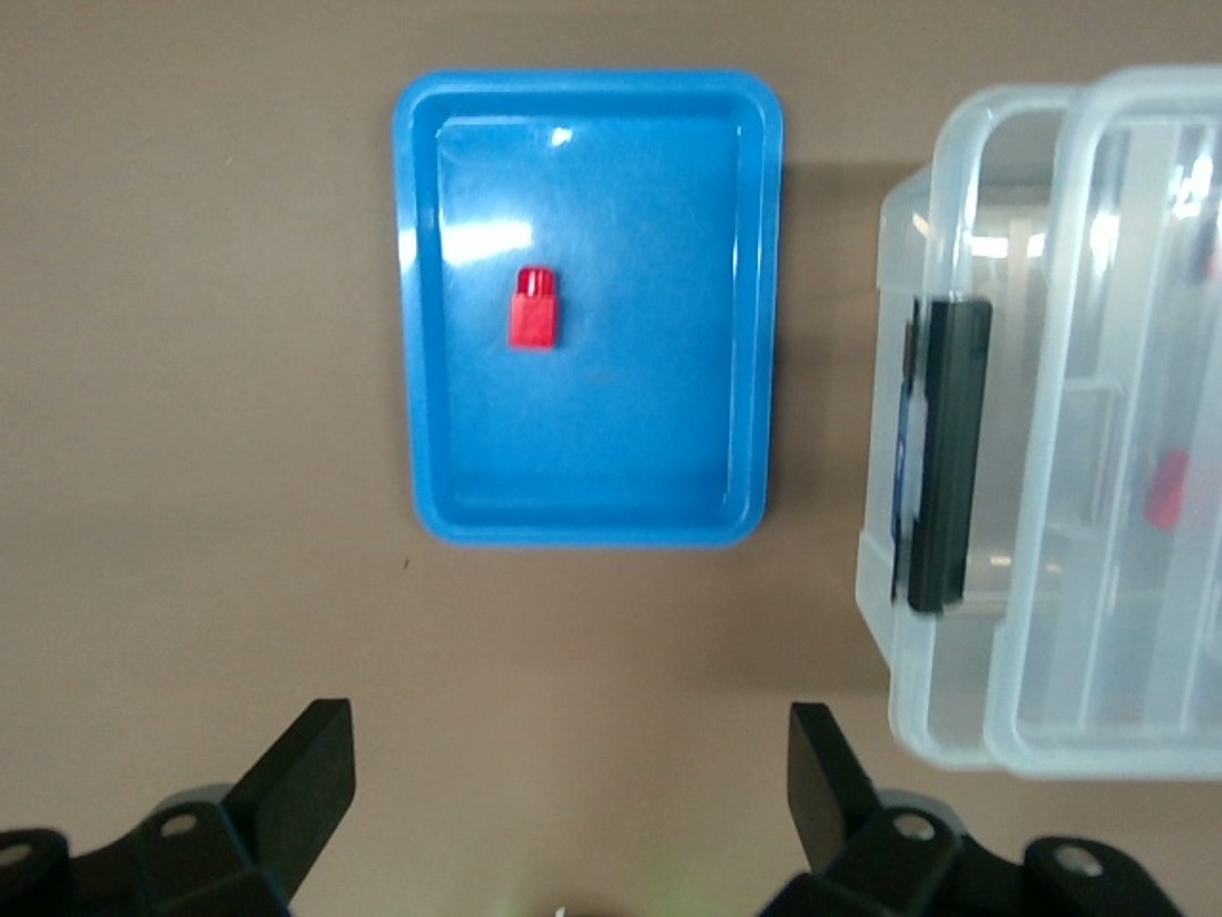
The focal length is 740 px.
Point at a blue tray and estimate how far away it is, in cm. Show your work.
Position in the image: (634, 182)
Edge pixels: (588, 73), (588, 543)
Apparent span = 543 - 73 = 470 px
Physical span ≈ 32.6 cm
Distance = focal length * physical span / apparent span = 740 * 32.6 / 470 = 51.3 cm
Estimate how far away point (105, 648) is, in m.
0.61
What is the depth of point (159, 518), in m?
0.59
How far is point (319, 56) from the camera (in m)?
0.51
